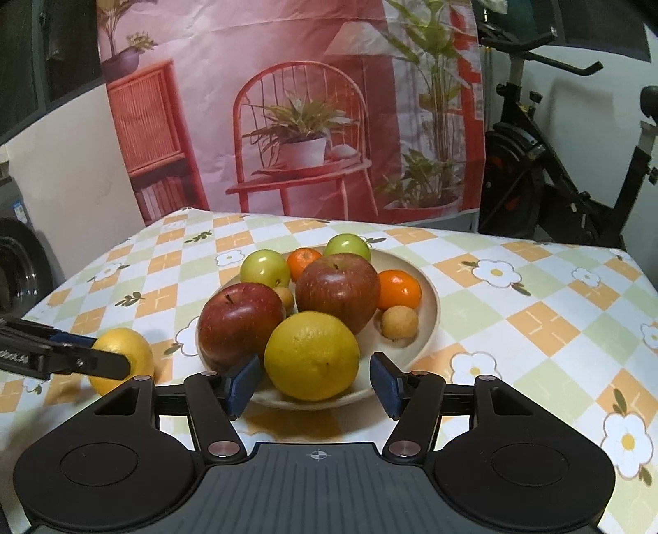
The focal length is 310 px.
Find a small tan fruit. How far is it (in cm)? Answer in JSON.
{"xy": [398, 319], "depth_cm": 21.6}
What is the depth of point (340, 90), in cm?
77.5
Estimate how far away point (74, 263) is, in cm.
105.8
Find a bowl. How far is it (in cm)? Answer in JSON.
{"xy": [401, 349], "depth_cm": 21.9}
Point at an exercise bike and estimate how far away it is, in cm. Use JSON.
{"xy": [517, 203], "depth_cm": 99.2}
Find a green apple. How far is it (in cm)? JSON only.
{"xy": [263, 265], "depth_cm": 27.2}
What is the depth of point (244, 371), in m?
0.11
